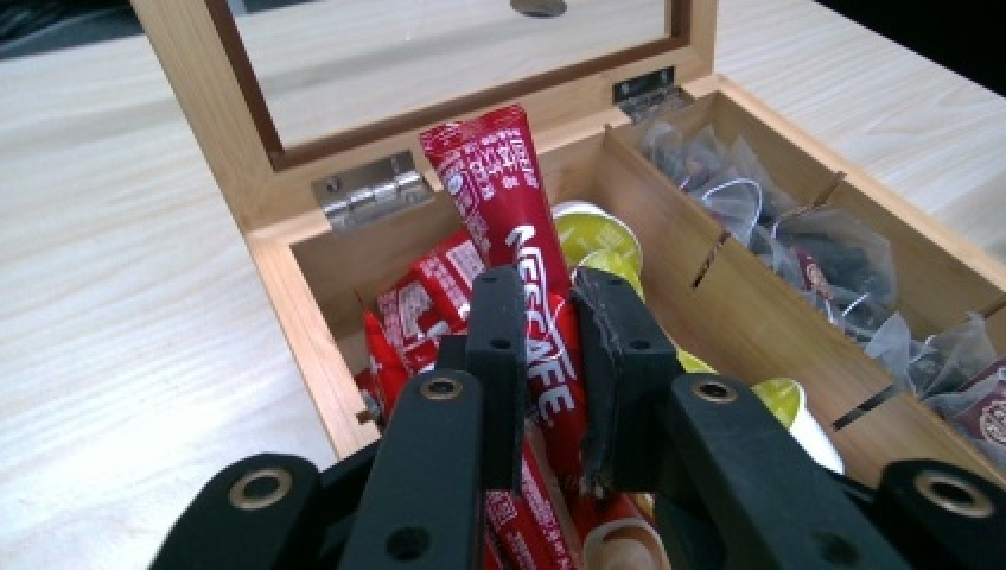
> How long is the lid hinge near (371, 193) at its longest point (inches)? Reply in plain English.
The physical length of the lid hinge near (371, 193) comes to roughly 1.5 inches.
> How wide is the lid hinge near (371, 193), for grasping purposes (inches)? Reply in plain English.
The lid hinge near (371, 193) has a width of 0.8 inches.
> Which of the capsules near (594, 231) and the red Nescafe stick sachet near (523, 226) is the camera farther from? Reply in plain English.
Between the capsules near (594, 231) and the red Nescafe stick sachet near (523, 226), the one lying at greater depth is the capsules.
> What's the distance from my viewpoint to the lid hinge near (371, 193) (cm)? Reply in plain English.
From the viewpoint of this photo, the lid hinge near (371, 193) is 18.9 centimetres away.
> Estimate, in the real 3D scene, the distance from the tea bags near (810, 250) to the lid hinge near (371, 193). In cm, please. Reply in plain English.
A string stretched from the tea bags near (810, 250) to the lid hinge near (371, 193) would measure 17.2 centimetres.
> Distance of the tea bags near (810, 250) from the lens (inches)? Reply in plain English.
In camera coordinates, the tea bags near (810, 250) has a depth of 8.0 inches.
